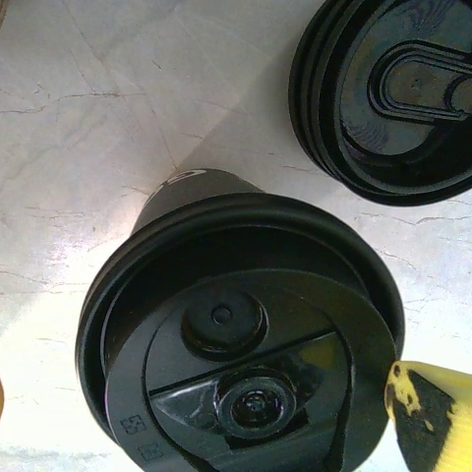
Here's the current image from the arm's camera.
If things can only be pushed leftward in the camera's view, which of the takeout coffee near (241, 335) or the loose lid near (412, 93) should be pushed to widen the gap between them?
The takeout coffee.

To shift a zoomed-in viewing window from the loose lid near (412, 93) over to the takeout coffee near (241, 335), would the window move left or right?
Left.

